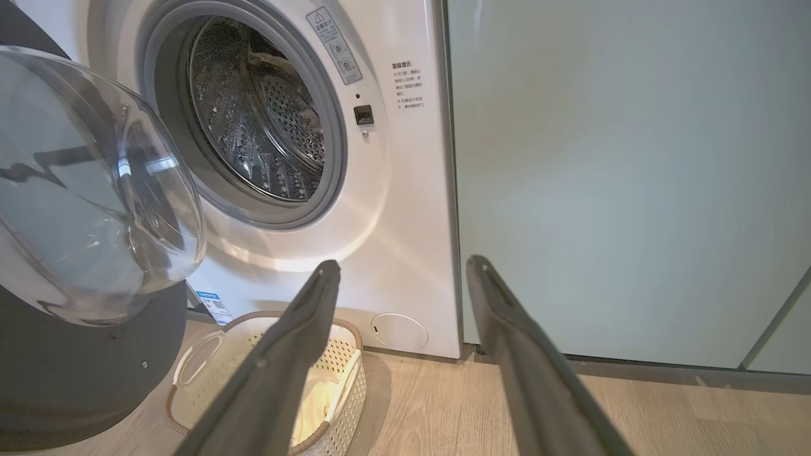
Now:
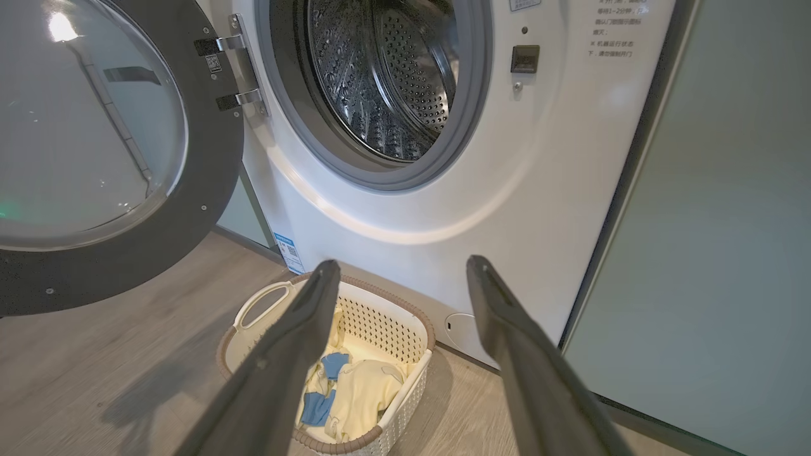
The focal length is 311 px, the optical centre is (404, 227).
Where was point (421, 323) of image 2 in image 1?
[349, 332]
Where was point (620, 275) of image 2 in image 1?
[473, 250]
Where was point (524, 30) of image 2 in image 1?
[358, 96]
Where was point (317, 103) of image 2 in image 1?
[215, 165]
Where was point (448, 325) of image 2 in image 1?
[375, 329]
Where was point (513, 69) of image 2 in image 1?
[358, 123]
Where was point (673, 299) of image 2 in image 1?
[510, 257]
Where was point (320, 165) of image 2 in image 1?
[229, 218]
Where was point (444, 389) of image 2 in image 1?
[385, 385]
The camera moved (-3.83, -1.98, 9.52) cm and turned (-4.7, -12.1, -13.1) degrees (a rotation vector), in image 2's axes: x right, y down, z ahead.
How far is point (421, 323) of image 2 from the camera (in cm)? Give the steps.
In image 1: (349, 332)
Lens distortion: small
Without the rotation = (349, 332) rotated by (4.7, 12.1, 13.1) degrees = (397, 295)
Shift in y = 295 - 323 = -28 px
Pixels from centre = 295 - 227 = 68 px
Depth = (focal length * move down - pixels from centre * move ahead) / shift = (311 * (-1.98) - 68 * 9.52) / (-28) = (-615.78 - 647.36) / (-28) = -1263.14 / (-28) = 45.1 cm
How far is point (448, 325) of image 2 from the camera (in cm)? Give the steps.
In image 1: (375, 329)
Lens distortion: small
Without the rotation = (375, 329) rotated by (4.7, 12.1, 13.1) degrees = (421, 300)
Shift in x = 421 - 448 = -27 px
Pixels from centre = 421 - 404 = 17 px
Depth = (focal length * move right - pixels from centre * move ahead) / shift = (311 * (-3.83) - 17 * 9.52) / (-27) = (-1191.13 - 161.84) / (-27) = -1352.97 / (-27) = 50.1 cm
